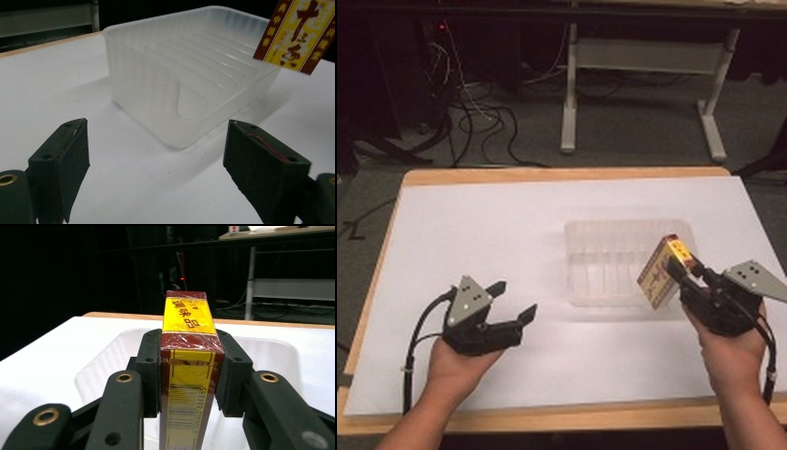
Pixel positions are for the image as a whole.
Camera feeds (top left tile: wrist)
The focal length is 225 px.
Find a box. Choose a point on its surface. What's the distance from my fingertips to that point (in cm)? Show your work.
Where the fingertips would meet: at (154, 136), depth ≈ 11.4 cm
Box: at (303, 29), depth ≈ 21.9 cm
Ahead = object depth − fingertip depth = 21.9 − 11.4 = 10.5 cm
Right of the fingertips ≈ 15.7 cm
Down from the fingertips ≈ -9.9 cm
Straight-line distance = √(ahead² + right² + down²) = √(10.5² + 15.7² + (-9.9)²) = 21.3 cm
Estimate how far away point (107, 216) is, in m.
0.187
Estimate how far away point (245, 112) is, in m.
0.307
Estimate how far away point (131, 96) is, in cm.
25.4
